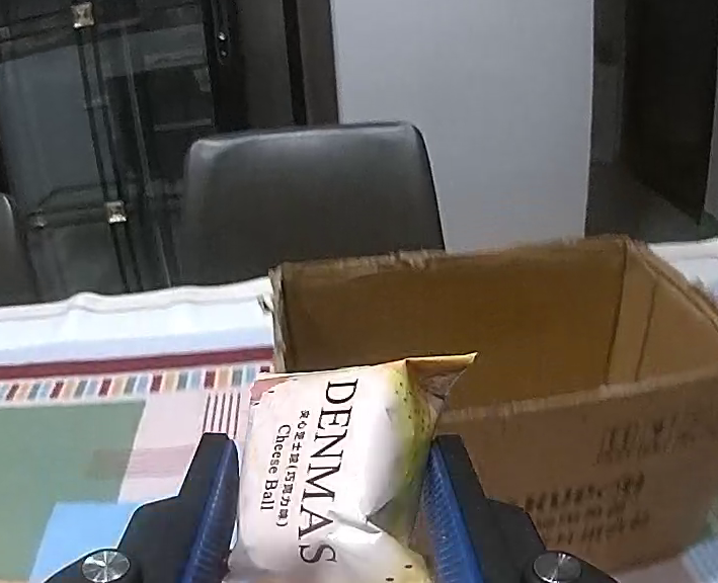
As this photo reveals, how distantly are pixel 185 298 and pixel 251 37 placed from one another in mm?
866

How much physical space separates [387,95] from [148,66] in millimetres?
563

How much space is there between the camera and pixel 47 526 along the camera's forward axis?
366 millimetres

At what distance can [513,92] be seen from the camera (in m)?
1.300

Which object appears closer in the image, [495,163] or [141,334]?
[141,334]

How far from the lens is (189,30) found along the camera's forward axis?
1.301m

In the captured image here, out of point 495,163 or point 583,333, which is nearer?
point 583,333

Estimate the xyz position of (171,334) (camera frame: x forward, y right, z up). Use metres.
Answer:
(0.597, -0.185, -0.043)

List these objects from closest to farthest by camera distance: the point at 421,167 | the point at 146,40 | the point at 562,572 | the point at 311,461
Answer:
the point at 562,572
the point at 311,461
the point at 421,167
the point at 146,40

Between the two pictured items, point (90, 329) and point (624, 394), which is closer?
point (624, 394)

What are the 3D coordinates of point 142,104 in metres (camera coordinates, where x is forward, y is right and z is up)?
(1.372, -0.512, 0.446)

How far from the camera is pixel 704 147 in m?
2.490

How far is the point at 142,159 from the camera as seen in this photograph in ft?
4.712

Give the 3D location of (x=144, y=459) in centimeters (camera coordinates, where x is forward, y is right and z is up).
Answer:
(43.4, -15.9, -12.5)

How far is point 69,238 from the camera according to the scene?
4.988ft

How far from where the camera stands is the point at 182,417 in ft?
1.565

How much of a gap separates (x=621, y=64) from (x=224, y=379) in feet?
11.224

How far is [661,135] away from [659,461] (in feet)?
10.237

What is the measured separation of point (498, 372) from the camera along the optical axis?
406mm

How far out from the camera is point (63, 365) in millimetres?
550

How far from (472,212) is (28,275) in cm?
99.5

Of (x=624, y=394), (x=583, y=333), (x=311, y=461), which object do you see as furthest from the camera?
(x=583, y=333)

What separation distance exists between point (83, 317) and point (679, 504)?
23.38 inches
